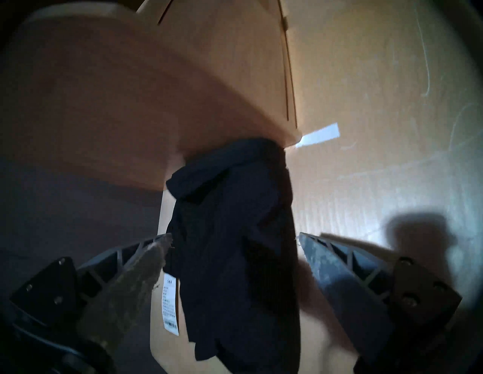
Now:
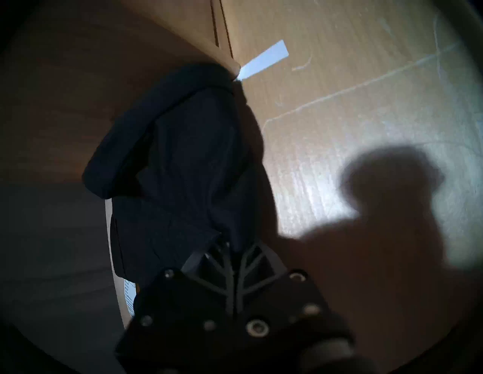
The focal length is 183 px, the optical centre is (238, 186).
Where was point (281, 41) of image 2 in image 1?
[336, 123]
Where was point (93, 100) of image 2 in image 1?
[192, 142]
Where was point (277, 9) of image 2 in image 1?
[336, 95]
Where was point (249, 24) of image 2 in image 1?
[312, 102]
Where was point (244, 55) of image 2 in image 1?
[305, 127]
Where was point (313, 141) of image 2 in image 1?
[349, 202]
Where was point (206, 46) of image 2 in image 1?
[282, 123]
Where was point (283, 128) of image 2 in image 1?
[328, 188]
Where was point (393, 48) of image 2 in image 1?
[416, 145]
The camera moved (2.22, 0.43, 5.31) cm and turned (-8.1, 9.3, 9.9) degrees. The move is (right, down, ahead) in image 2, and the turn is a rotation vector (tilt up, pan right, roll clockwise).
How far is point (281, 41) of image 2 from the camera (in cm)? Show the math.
In image 1: (336, 123)
Lens distortion: too large to triangulate
Depth by eye ≈ 11.4 cm
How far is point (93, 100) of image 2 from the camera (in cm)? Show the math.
In image 1: (192, 142)
Lens distortion: too large to triangulate
Depth by eye ≈ 12.3 cm
